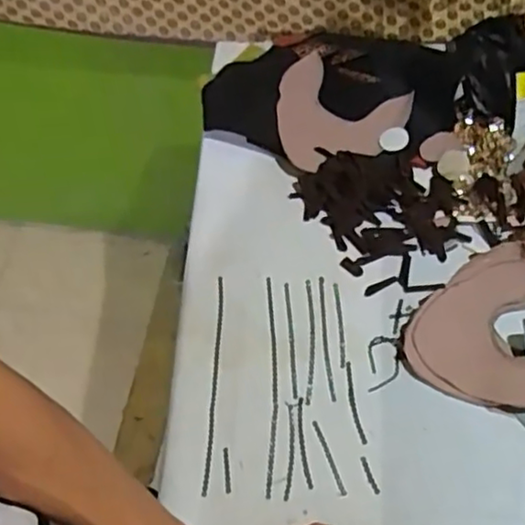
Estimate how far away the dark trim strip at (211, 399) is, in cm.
69.2
